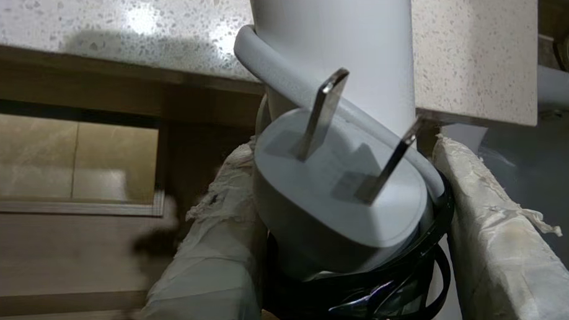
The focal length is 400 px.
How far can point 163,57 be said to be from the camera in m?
0.32

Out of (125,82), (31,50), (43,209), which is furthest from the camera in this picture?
(43,209)

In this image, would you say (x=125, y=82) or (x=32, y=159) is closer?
(x=125, y=82)

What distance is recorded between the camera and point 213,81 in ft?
1.14

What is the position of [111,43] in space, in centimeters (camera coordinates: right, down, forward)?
(-12.7, -8.6, 31.1)

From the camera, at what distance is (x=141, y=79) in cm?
35.5

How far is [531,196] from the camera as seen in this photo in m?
1.15

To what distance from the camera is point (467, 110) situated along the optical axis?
41.3 cm

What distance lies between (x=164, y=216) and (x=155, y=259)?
0.296 feet

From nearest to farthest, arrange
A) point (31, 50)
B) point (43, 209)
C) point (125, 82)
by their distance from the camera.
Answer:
point (31, 50) < point (125, 82) < point (43, 209)

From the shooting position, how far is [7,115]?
790 millimetres

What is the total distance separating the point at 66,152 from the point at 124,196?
0.441ft

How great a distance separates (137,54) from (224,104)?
0.17 metres

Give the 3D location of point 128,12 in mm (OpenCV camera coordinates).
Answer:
(-116, -110, 315)

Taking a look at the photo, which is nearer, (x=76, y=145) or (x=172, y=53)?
(x=172, y=53)

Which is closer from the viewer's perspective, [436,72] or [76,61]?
[76,61]

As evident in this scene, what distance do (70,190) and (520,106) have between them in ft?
2.56

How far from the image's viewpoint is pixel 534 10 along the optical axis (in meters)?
0.46

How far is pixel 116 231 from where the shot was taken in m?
0.82

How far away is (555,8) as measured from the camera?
78.7cm

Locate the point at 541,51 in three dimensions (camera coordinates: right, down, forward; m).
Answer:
(0.541, -0.230, 0.801)

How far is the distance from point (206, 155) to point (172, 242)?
0.19 meters

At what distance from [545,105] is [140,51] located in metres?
0.82
